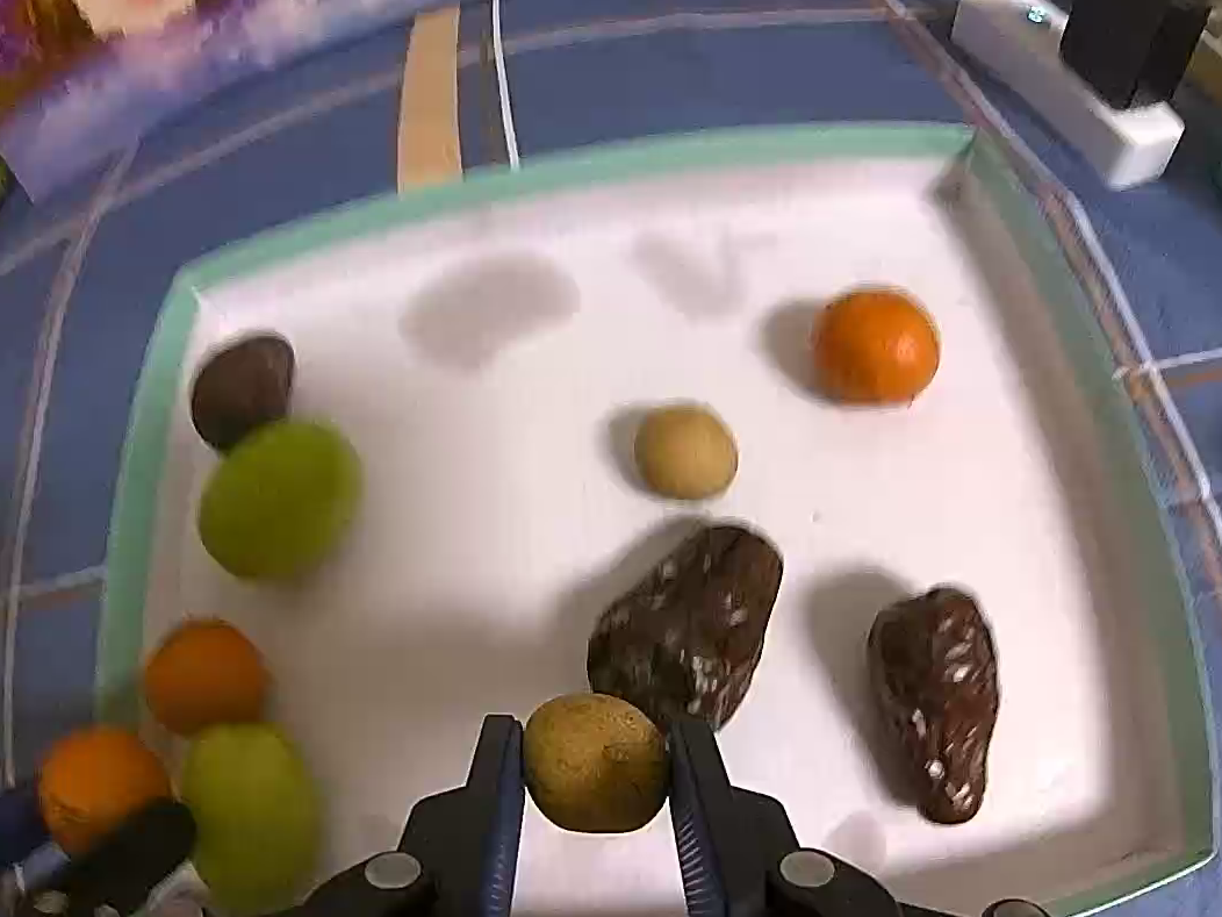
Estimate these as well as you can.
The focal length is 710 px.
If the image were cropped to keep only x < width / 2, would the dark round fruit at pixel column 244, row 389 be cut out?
no
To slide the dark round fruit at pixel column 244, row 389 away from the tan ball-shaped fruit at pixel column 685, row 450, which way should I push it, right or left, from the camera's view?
left
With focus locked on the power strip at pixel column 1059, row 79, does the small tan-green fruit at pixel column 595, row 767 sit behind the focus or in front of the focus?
in front of the focus
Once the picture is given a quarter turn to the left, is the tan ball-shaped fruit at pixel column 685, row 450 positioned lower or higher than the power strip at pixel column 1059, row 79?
lower
